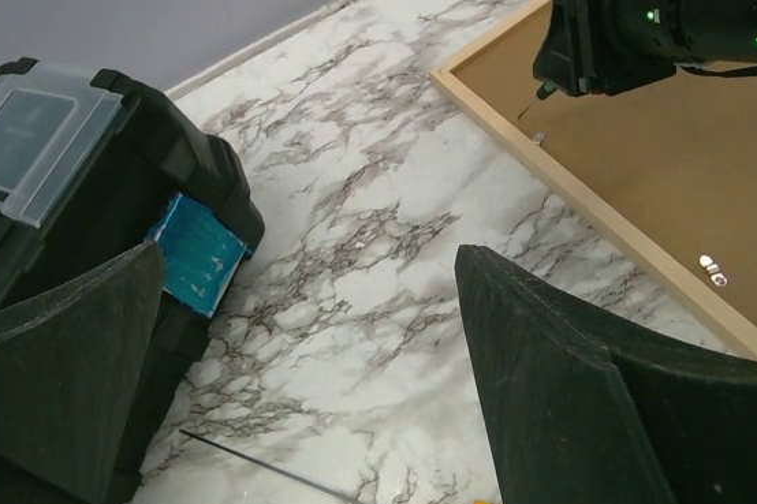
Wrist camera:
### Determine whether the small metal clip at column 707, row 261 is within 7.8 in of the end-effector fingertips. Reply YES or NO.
NO

